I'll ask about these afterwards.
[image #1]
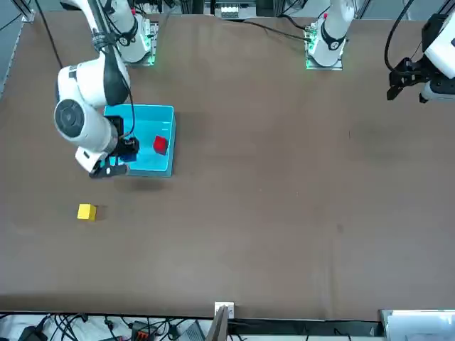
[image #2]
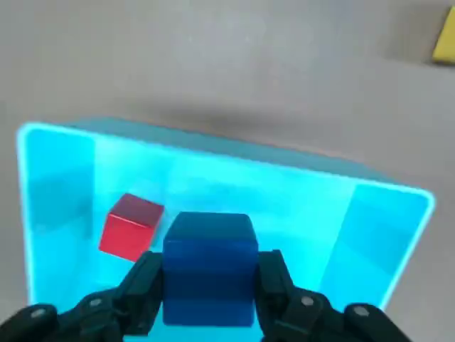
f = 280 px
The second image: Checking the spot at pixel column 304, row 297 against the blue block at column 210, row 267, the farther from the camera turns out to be the blue block at column 210, row 267.
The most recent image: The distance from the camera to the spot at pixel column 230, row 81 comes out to 11.0 in.
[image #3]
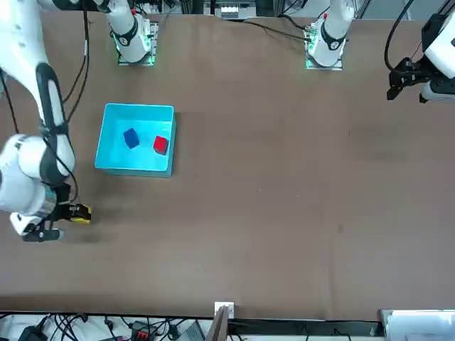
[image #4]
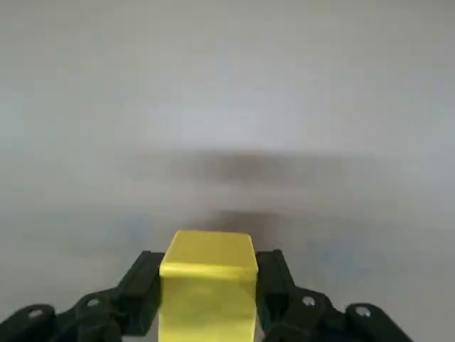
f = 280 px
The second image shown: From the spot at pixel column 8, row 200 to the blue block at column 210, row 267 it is 12.4 in.
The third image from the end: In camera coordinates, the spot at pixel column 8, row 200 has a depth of 12.5 in.
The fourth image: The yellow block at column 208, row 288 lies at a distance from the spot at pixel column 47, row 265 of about 9.9 in.
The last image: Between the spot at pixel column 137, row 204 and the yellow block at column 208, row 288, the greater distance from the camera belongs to the spot at pixel column 137, row 204.
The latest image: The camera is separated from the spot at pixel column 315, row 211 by 10.7 in.
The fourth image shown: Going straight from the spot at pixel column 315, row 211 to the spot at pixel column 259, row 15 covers 7.6 in.
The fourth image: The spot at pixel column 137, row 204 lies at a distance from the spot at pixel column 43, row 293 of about 5.6 in.
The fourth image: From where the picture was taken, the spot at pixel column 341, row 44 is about 10.0 in away.
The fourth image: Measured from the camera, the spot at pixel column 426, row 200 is 10.5 in away.
